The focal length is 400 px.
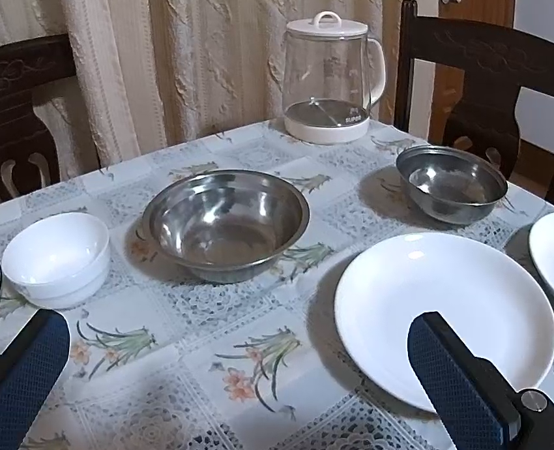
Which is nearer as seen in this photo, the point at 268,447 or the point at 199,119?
the point at 268,447

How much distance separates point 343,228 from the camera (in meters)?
0.45

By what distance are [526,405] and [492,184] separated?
1.468 feet

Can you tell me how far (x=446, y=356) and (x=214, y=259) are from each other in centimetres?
33.5

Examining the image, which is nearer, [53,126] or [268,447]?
[268,447]

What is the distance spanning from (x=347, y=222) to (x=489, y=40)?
0.46 metres

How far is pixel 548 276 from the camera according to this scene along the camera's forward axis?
12.75 inches

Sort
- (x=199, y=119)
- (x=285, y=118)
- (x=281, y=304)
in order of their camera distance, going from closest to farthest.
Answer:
(x=281, y=304), (x=285, y=118), (x=199, y=119)

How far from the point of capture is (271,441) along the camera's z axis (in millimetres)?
251

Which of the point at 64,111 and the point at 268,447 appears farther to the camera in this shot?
the point at 64,111

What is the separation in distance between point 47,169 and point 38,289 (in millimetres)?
526

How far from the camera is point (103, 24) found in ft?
1.92

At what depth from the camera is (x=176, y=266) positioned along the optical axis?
401 mm

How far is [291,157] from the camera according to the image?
1.940 ft

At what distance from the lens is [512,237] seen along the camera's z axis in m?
0.42

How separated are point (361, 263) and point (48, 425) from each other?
29.7 centimetres

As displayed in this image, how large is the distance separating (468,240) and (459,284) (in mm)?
45

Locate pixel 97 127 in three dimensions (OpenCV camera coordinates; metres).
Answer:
(-0.330, -0.178, 0.673)

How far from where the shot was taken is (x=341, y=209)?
480 mm

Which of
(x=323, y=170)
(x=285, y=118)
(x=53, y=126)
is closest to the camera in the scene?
(x=323, y=170)

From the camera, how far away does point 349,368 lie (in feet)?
0.98

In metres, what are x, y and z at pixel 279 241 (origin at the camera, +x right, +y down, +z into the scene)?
(0.002, 0.017, 0.411)

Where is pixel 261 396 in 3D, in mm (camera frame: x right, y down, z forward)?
(-10, 127, 280)
